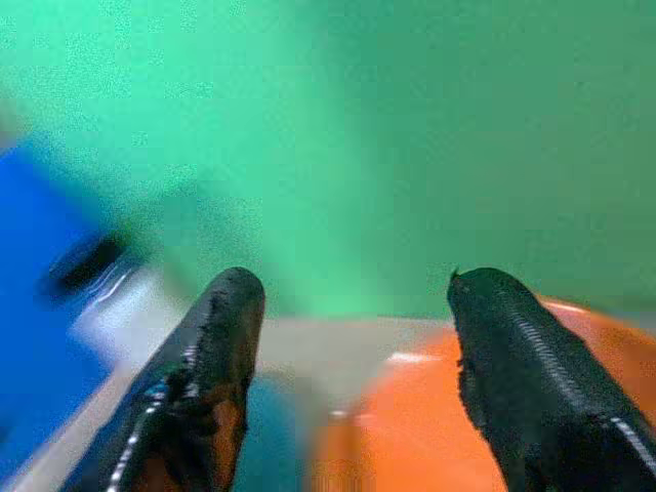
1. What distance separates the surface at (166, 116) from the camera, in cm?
Depth: 30.9cm.
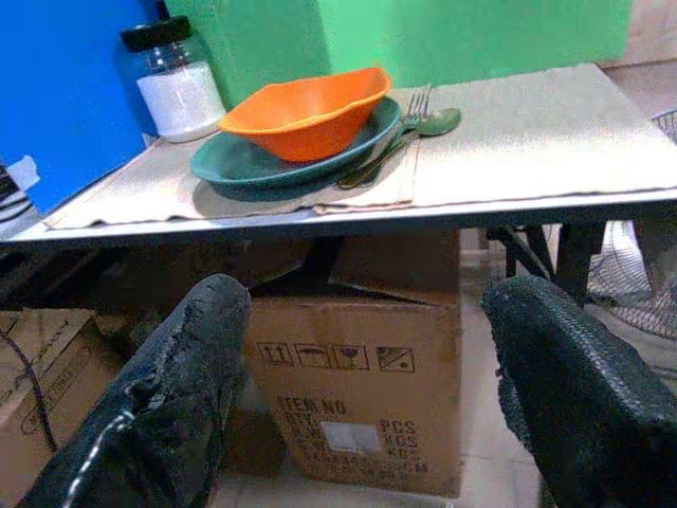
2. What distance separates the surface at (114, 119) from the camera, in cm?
Depth: 59.7cm.
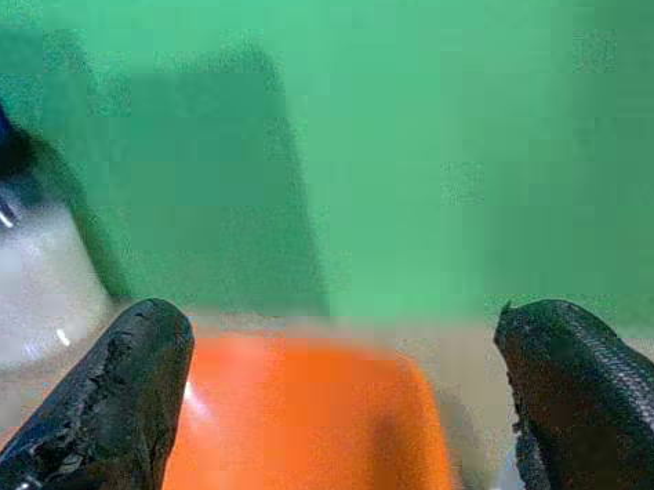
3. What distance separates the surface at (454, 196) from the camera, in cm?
Depth: 29.7cm.
